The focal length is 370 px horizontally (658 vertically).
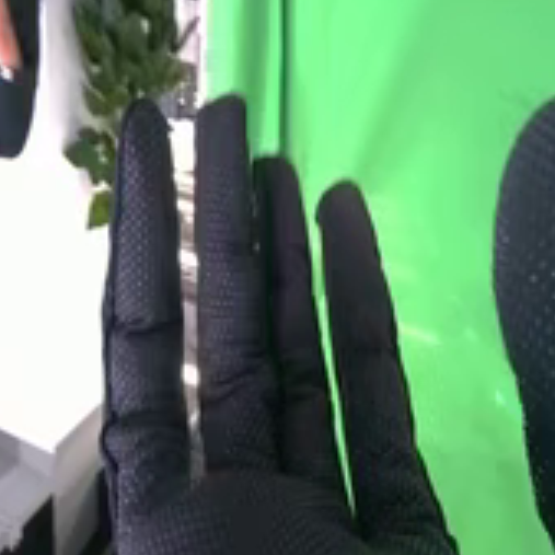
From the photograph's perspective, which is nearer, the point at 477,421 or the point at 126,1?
the point at 477,421

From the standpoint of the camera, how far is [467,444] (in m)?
1.152

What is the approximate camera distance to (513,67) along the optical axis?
0.982 m

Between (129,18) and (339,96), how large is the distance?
6.117 ft

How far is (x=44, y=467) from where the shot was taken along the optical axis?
9.571 ft

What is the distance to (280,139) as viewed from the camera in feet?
4.264

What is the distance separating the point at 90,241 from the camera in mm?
2891

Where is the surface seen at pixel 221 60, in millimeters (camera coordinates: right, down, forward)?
(-189, -416, 1281)

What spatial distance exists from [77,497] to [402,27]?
3143 mm

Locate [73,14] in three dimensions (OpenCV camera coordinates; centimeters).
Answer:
(-136.2, -99.0, 253.5)

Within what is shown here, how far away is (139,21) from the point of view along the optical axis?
2529 mm

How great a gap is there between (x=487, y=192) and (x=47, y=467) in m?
3.181

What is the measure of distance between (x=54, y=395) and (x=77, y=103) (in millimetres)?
1229

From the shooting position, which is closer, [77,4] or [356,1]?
[356,1]

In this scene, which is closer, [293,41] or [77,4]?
[293,41]

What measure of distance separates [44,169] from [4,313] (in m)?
0.759

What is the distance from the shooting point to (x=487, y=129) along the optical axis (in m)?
1.022

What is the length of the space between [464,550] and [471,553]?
21 millimetres

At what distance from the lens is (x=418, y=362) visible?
1167 millimetres

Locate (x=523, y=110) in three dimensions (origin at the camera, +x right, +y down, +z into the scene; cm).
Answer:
(66.9, -25.6, 98.5)

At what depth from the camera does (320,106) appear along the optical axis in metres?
1.220
